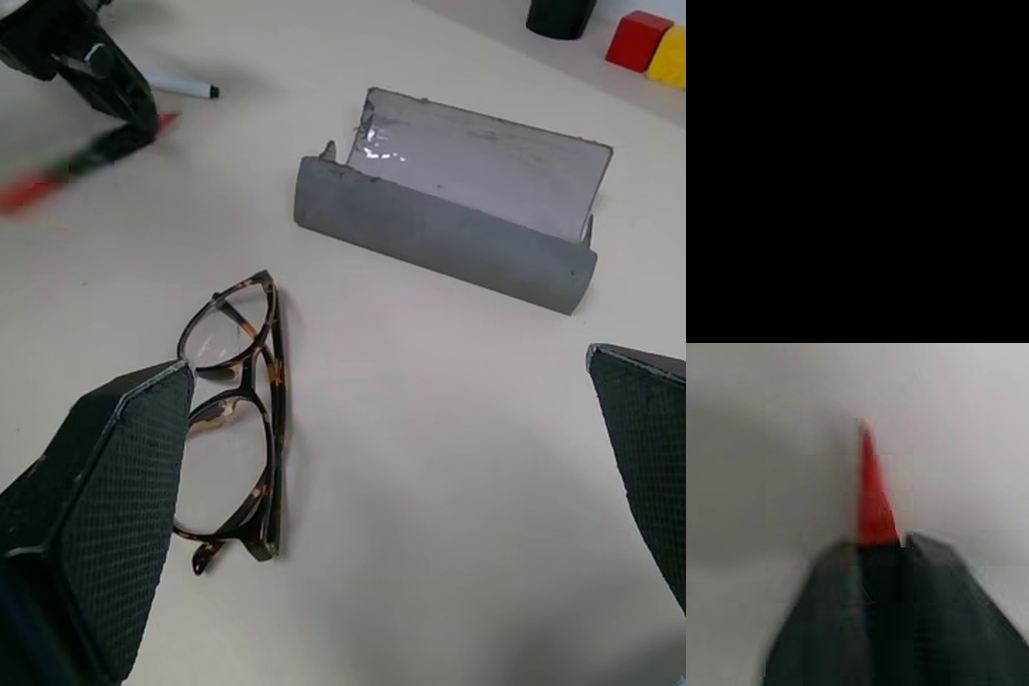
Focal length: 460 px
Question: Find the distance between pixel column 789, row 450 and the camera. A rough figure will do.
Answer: 4 inches

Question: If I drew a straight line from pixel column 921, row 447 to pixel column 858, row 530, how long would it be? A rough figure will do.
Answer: 1 inch

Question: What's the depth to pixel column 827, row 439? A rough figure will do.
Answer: 4 inches

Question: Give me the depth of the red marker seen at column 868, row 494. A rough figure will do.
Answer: 4 inches

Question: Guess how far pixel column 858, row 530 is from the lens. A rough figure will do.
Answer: 4 inches

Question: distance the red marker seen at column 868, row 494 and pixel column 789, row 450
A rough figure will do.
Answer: 1 inch

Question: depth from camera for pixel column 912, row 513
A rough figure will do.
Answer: 4 inches

